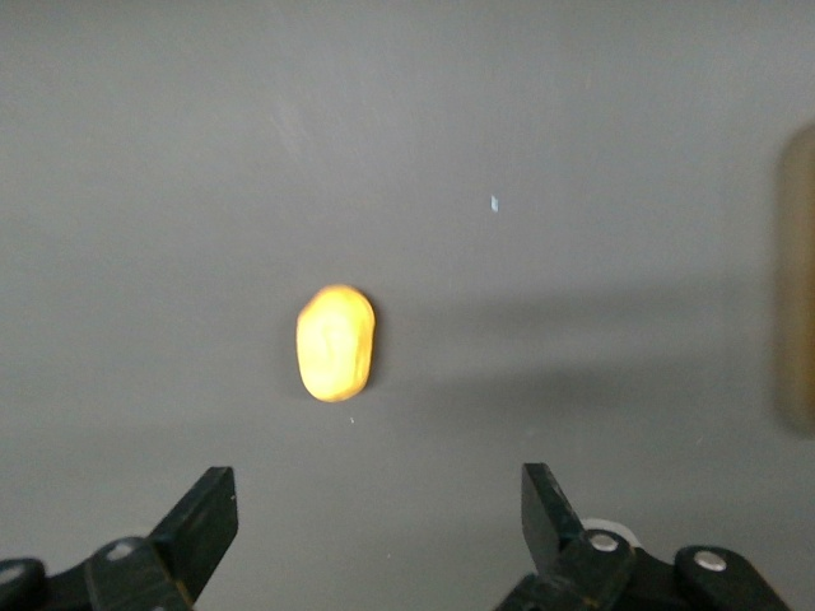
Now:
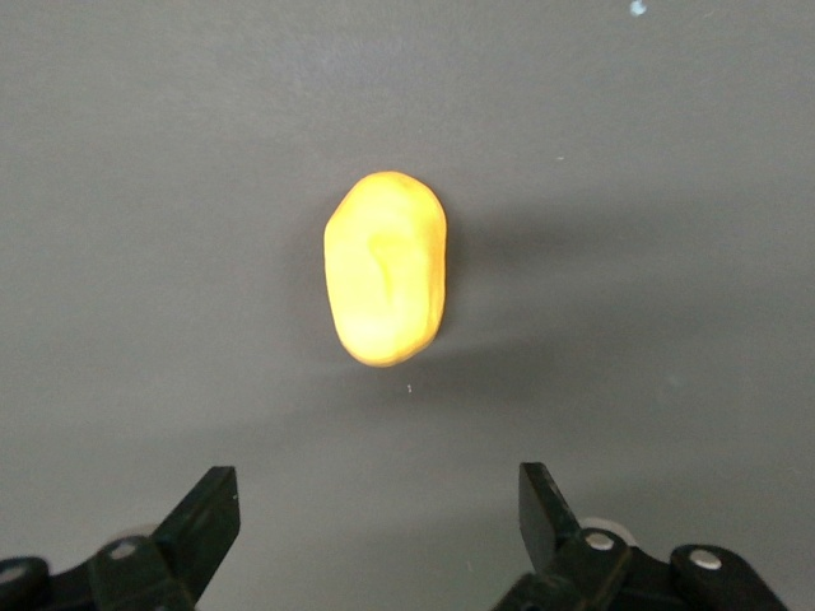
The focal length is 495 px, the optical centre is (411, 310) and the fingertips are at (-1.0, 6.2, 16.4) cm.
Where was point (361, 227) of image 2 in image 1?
[317, 319]
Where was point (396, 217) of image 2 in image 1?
[339, 315]
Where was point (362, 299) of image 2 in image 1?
[314, 361]
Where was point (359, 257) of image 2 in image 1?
[314, 337]
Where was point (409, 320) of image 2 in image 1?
[342, 376]
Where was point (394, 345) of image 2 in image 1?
[333, 391]
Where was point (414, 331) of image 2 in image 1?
[345, 383]
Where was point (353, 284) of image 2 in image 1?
[310, 352]
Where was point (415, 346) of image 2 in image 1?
[346, 392]
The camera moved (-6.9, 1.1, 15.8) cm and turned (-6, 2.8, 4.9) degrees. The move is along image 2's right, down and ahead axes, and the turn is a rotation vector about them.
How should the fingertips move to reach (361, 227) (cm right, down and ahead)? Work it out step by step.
Same point in image 1: (317, 319)
Lens distortion: small
Without the rotation = (317, 319) rotated by (6, -2.8, -4.9) degrees = (290, 276)
Disparity in x = 290 - 361 = -71 px
Pixels from centre = 290 - 411 = -121 px
Depth = (focal length · move right - pixels from centre · move ahead) / disparity = (495 · (-6.9) - (-121) · 15.8) / (-71) = (-3415.5 - (-1911.8)) / (-71) = -1503.7 / (-71) = 21.2 cm
Right of the camera = (x - centre x) · depth / focal length = (361 - 411) · 21.2 / 495 = -2.1 cm
Down from the camera = (y - centre y) · depth / focal length = (227 - 310) · 21.2 / 495 = -3.6 cm
Offset = (right, down, depth) - fingertips = (-2.1, -3.6, 21.2) - (-1.0, 6.2, 16.4) = (-1.1, -9.8, 4.8) cm
Between the fingers? no
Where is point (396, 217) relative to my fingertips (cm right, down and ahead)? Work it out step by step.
Same point in image 1: (339, 315)
Lens distortion: small
Without the rotation = (339, 315) rotated by (6, -2.8, -4.9) degrees = (312, 270)
Disparity in x = 312 - 396 = -84 px
Pixels from centre = 312 - 411 = -99 px
Depth = (focal length · move right - pixels from centre · move ahead) / disparity = (495 · (-6.9) - (-99) · 15.8) / (-84) = (-3415.5 - (-1564.2)) / (-84) = -1851.3 / (-84) = 22.0 cm
Right of the camera = (x - centre x) · depth / focal length = (396 - 411) · 22.0 / 495 = -0.7 cm
Down from the camera = (y - centre y) · depth / focal length = (217 - 310) · 22.0 / 495 = -4.1 cm
Offset = (right, down, depth) - fingertips = (-0.7, -4.1, 22.0) - (-1.0, 6.2, 16.4) = (0.3, -10.3, 5.6) cm
Between the fingers? no
